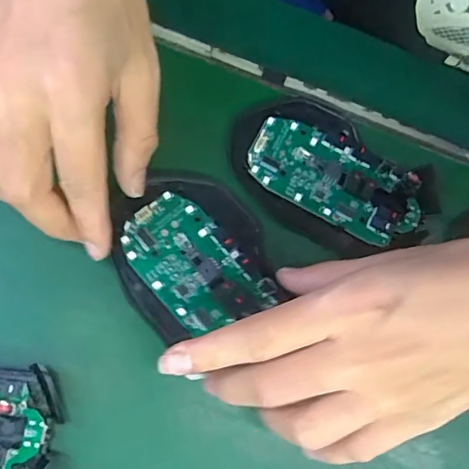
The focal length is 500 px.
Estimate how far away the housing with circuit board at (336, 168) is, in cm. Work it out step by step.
Endpoints: (233, 126), (428, 235)
Real size: about 12.3 cm
Apparent size = sqrt((428 - 233)^2 + (235 - 126)^2) = 223 px
Distance from the camera = focal length * real size / apparent size = 500 * 12.3 / 223 = 27.6 cm
